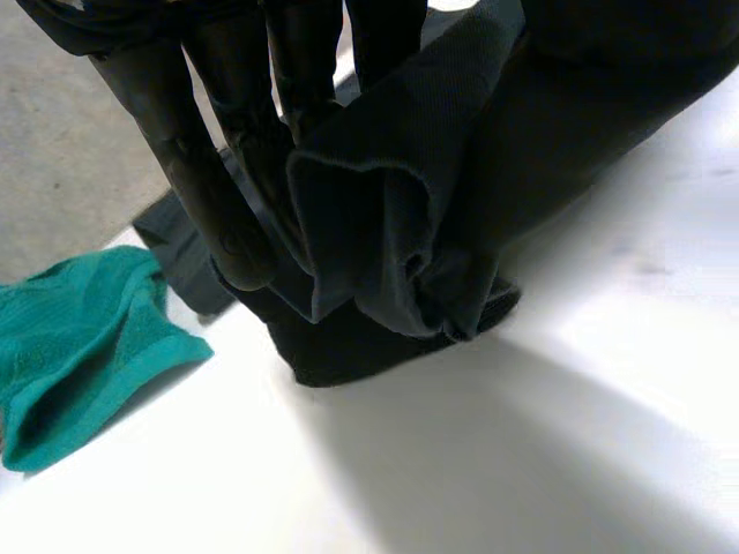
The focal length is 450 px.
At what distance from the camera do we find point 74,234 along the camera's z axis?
2.110ft

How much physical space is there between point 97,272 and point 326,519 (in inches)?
12.87

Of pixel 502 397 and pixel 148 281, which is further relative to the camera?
pixel 148 281

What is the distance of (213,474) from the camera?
20.6cm

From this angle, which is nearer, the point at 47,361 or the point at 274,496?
the point at 274,496

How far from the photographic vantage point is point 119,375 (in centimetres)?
27.2

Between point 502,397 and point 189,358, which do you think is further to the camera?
point 189,358

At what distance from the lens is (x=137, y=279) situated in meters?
0.360

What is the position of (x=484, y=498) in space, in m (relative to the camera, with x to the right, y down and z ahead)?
(0.038, 0.073, 0.151)

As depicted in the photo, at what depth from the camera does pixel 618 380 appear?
0.161m

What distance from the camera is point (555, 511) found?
0.142 metres

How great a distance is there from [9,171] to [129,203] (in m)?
0.143

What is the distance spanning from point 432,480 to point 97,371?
0.254 m

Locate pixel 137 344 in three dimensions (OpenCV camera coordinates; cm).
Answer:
(-14.5, 4.0, 28.1)

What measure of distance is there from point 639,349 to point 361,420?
4.35 inches

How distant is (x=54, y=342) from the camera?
331 mm

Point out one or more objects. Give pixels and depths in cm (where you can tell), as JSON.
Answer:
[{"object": "teal towel", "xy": [69, 335], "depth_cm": 33.8}, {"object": "dark cloth", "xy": [393, 208]}]

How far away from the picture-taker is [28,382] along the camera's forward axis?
30.3 cm
